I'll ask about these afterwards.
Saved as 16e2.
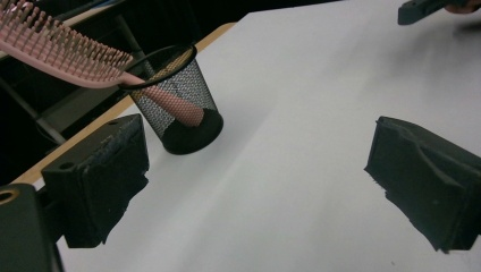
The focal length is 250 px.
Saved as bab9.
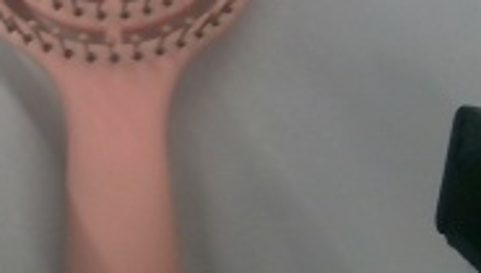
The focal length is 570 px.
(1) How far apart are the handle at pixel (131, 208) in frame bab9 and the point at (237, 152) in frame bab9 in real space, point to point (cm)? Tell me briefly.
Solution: Looks like 3.6 cm.
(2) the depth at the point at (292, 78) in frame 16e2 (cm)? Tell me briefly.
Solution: Roughly 34.5 cm.
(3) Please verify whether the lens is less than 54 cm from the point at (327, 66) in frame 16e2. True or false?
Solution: true
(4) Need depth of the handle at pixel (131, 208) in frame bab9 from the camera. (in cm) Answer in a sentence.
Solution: That's 10.9 cm.
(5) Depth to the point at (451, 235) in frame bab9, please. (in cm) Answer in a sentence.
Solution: I'd estimate 10.0 cm.
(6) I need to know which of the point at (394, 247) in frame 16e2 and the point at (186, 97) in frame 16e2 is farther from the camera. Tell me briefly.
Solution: The point at (186, 97) in frame 16e2, by depth.
